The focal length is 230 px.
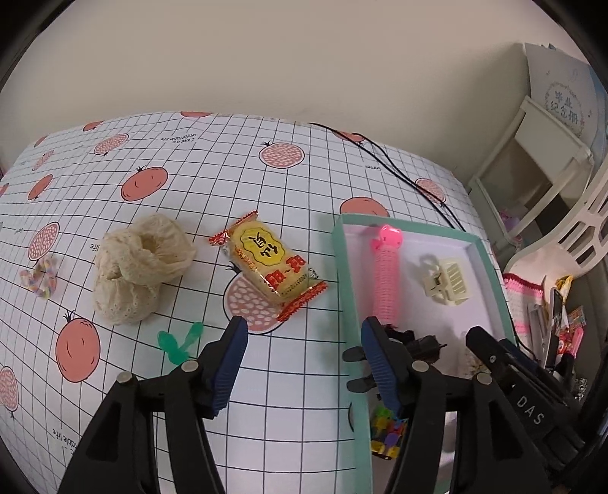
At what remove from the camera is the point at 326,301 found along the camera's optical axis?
211mm

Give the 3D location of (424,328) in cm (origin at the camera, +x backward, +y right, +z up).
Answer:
(-21.2, 12.5, -6.9)

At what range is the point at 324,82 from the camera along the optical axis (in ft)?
1.123

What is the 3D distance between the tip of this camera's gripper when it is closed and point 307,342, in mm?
66

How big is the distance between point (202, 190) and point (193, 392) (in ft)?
0.794

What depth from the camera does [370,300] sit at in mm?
217

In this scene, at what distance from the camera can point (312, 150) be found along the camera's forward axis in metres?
0.332

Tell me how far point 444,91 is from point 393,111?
12.6 centimetres

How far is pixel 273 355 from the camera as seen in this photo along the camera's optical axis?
0.579 ft

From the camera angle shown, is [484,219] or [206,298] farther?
[484,219]

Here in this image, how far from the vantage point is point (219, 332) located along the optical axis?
0.578 feet

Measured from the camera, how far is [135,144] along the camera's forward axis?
0.277 m

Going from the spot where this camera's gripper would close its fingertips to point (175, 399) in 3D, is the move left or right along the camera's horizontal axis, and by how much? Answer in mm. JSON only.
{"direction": "left", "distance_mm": 39}

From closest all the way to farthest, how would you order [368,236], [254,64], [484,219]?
[368,236]
[254,64]
[484,219]

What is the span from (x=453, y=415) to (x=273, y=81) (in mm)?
572

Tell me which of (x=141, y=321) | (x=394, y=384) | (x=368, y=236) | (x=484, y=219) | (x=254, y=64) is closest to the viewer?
(x=394, y=384)

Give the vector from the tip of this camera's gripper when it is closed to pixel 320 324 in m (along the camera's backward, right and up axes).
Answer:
(-0.068, 0.015, -0.020)

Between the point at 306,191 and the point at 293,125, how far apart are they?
0.174 metres

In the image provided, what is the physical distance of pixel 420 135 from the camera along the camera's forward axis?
411mm

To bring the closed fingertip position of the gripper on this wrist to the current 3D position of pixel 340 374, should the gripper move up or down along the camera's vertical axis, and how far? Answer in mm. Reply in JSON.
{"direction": "down", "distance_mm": 59}

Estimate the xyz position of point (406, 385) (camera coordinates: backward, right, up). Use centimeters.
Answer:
(-7.0, 3.7, -4.5)

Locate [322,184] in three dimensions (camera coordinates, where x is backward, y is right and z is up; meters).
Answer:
(-0.293, 0.025, 0.101)

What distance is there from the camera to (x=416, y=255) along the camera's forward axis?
0.259 meters

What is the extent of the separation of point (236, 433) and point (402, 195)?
1.169ft

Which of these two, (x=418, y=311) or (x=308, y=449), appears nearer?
(x=308, y=449)

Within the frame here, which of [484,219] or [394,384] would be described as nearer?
[394,384]

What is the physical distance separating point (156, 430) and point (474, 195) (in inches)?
27.86
